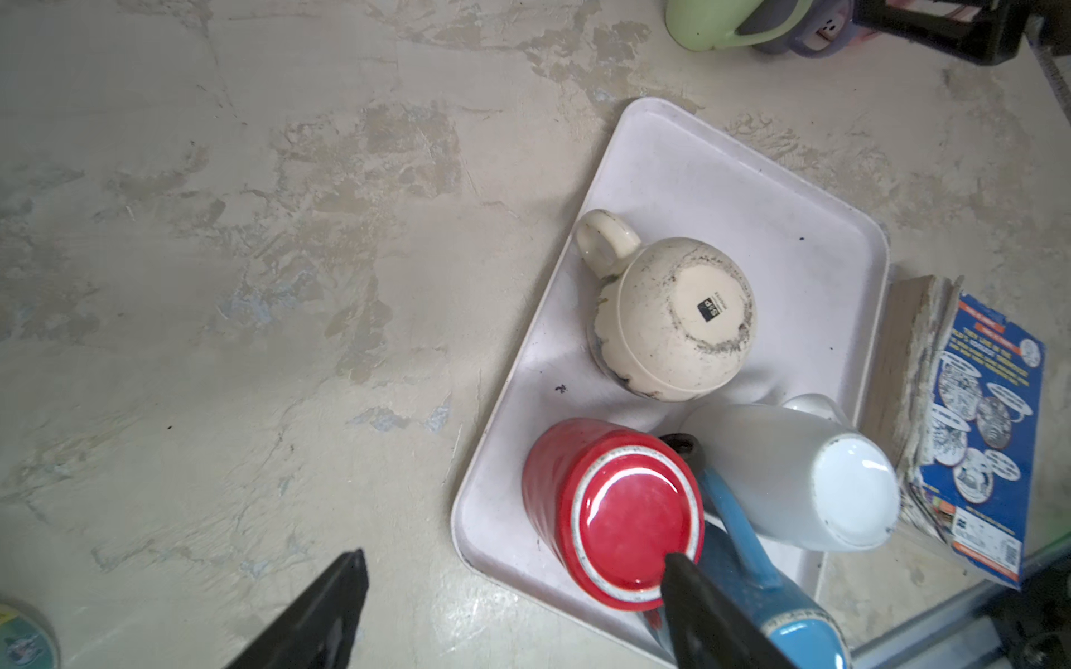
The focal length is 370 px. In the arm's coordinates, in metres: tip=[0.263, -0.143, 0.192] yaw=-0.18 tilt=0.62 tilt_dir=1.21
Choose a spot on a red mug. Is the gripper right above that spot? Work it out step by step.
Red mug: at (626, 515)
Where the gripper would land: (480, 437)
Error right in the image ≈ 0.072 m
Error up in the image ≈ -0.028 m
Image right, in the arm's axes = (cos(yaw), sin(yaw)) = (cos(-0.18), sin(-0.18)) = (0.984, -0.179)
Image up, in the arm's axes = (-sin(yaw), cos(yaw)) = (0.179, 0.984)
Move = error right × image right + error up × image up = 0.072 × (0.984, -0.179) + (-0.028) × (0.179, 0.984) = (0.066, -0.040) m
Target = tip + move = (0.263, -0.143) + (0.066, -0.040) = (0.329, -0.183) m
Length of the move = √(0.066² + (-0.040)²) = 0.077 m
Lined up (within 0.02 m)? 0.077 ≥ 0.02, so no
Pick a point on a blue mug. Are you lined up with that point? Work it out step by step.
Blue mug: at (794, 631)
Where the gripper would land: (480, 437)
Error right in the image ≈ 0.141 m
Error up in the image ≈ -0.072 m
Image right, in the arm's axes = (cos(yaw), sin(yaw)) = (cos(-0.18), sin(-0.18)) = (0.984, -0.179)
Image up, in the arm's axes = (-sin(yaw), cos(yaw)) = (0.179, 0.984)
Move = error right × image right + error up × image up = 0.141 × (0.984, -0.179) + (-0.072) × (0.179, 0.984) = (0.126, -0.096) m
Target = tip + move = (0.263, -0.143) + (0.126, -0.096) = (0.389, -0.239) m
Length of the move = √(0.126² + (-0.096)²) = 0.158 m
Lined up (within 0.02 m)? 0.158 ≥ 0.02, so no
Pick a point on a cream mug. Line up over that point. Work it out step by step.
Cream mug: at (678, 319)
Where the gripper would land: (480, 437)
Error right in the image ≈ 0.108 m
Error up in the image ≈ 0.068 m
Image right, in the arm's axes = (cos(yaw), sin(yaw)) = (cos(-0.18), sin(-0.18)) = (0.984, -0.179)
Image up, in the arm's axes = (-sin(yaw), cos(yaw)) = (0.179, 0.984)
Move = error right × image right + error up × image up = 0.108 × (0.984, -0.179) + 0.068 × (0.179, 0.984) = (0.118, 0.048) m
Target = tip + move = (0.263, -0.143) + (0.118, 0.048) = (0.381, -0.095) m
Length of the move = √(0.118² + 0.048²) = 0.127 m
Lined up to begin with (within 0.02 m)? 0.127 ≥ 0.02, so no
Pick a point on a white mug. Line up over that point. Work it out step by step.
White mug: at (812, 475)
Where the gripper would land: (480, 437)
Error right in the image ≈ 0.166 m
Error up in the image ≈ -0.009 m
Image right, in the arm's axes = (cos(yaw), sin(yaw)) = (cos(-0.18), sin(-0.18)) = (0.984, -0.179)
Image up, in the arm's axes = (-sin(yaw), cos(yaw)) = (0.179, 0.984)
Move = error right × image right + error up × image up = 0.166 × (0.984, -0.179) + (-0.009) × (0.179, 0.984) = (0.162, -0.039) m
Target = tip + move = (0.263, -0.143) + (0.162, -0.039) = (0.425, -0.182) m
Length of the move = √(0.162² + (-0.039)²) = 0.167 m
Lined up to begin with (within 0.02 m)? 0.167 ≥ 0.02, so no
